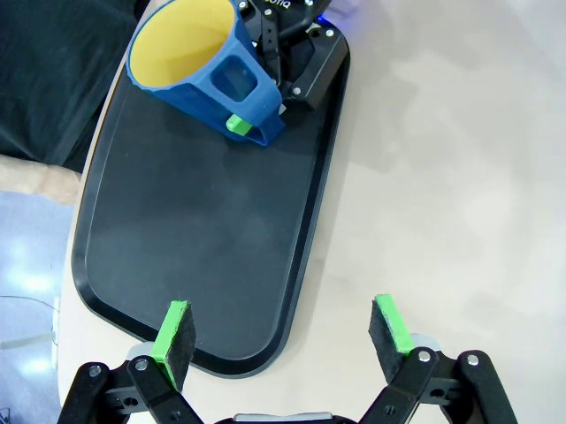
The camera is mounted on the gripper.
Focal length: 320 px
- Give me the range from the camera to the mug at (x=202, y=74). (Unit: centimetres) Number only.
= 15.3
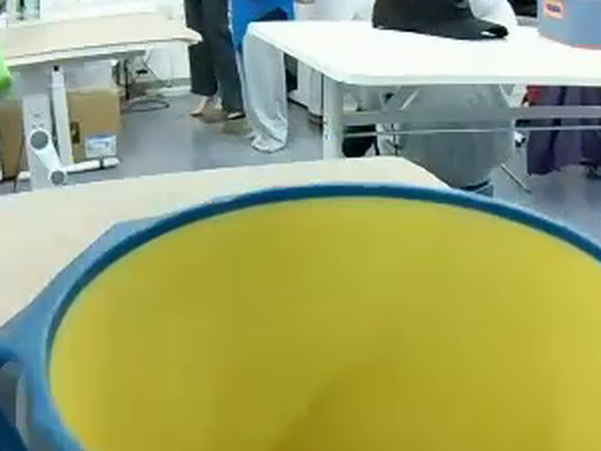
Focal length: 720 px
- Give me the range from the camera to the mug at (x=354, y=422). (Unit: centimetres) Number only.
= 12.3
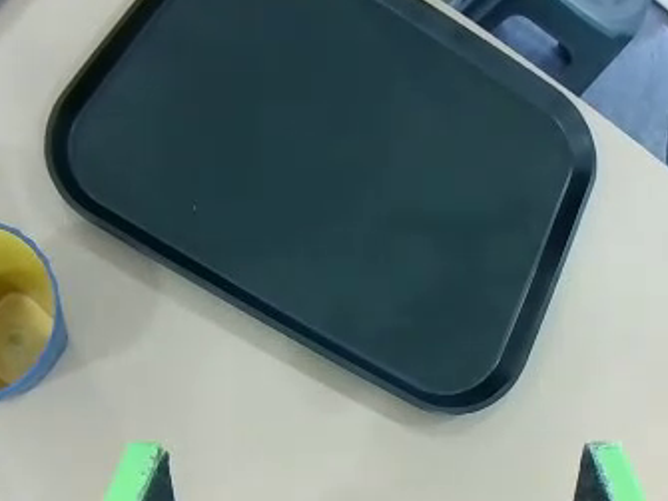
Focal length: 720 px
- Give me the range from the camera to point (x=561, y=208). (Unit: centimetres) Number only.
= 51.6
